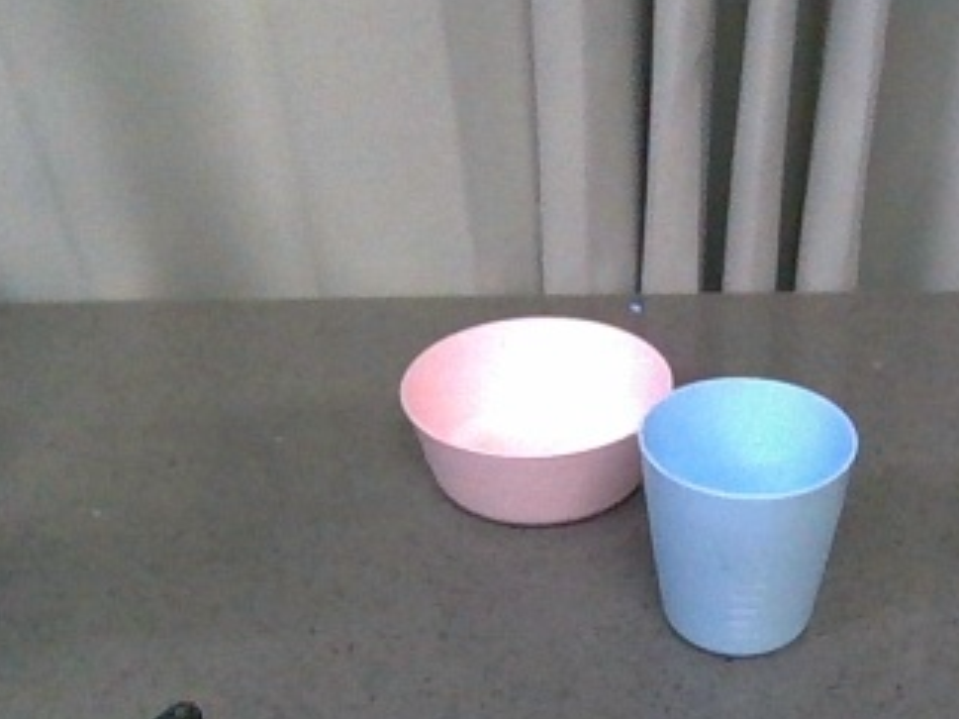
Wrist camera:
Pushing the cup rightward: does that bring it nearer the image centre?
no
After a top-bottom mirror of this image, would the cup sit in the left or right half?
right
